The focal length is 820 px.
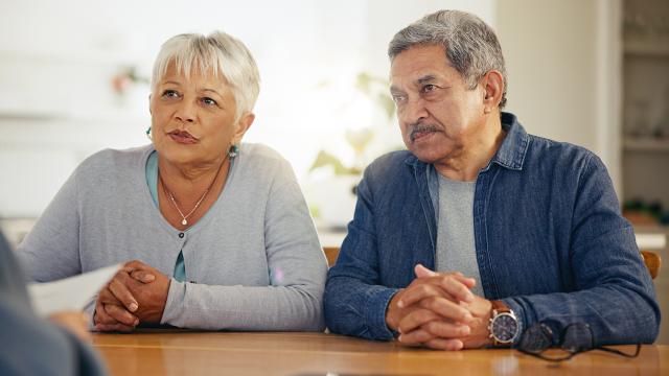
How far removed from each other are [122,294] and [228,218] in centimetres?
36

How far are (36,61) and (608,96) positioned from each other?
3.09 meters

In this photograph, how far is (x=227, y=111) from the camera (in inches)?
75.6

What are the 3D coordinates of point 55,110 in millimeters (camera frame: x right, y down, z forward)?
(-1540, -430, 4516)

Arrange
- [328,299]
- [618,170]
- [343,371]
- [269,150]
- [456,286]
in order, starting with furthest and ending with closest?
[618,170] → [269,150] → [328,299] → [456,286] → [343,371]

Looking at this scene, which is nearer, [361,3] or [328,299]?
[328,299]

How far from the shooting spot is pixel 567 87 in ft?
13.9

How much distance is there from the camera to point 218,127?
1919 mm

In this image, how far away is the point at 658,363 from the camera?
1.27 m

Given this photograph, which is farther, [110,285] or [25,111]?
[25,111]

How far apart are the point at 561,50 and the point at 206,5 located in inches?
77.9

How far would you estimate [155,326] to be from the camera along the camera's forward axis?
5.77 feet

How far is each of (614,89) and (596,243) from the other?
283 centimetres

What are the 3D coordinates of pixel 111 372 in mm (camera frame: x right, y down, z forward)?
(-308, 254, 1126)

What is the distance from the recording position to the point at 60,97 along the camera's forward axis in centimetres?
454

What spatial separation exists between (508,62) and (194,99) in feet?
8.56

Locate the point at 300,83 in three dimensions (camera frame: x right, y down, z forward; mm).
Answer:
(-194, -599, 4656)

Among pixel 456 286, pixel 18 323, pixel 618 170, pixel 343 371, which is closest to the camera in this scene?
pixel 18 323

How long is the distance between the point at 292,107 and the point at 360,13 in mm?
656

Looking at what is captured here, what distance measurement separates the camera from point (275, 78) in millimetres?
4648

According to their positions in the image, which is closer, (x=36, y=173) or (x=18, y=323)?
(x=18, y=323)

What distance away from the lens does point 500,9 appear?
4121 millimetres

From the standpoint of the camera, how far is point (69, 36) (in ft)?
15.2
